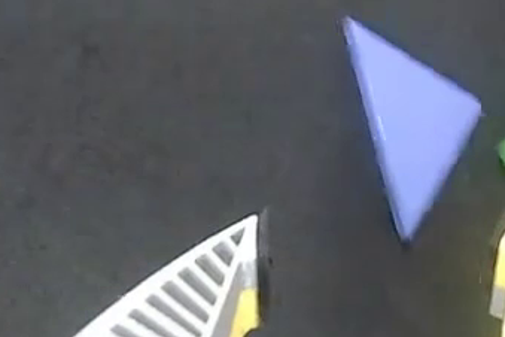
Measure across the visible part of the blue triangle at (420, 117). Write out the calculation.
Real size ≈ 3.4 cm
Edges: (371, 130), (478, 102)
Apparent size = √((478 − 371)² + (130 − 102)²) = 111 px
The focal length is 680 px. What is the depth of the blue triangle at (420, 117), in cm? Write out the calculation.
Depth = focal length × real size / apparent size = 680 × 3.4 / 111 = 20.8 cm
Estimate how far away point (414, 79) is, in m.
0.202
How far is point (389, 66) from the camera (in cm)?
20.1
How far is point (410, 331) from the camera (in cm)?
19.5
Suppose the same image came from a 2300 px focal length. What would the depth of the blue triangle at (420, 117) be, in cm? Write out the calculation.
Depth = focal length × real size / apparent size = 2300 × 3.4 / 111 = 70.5 cm
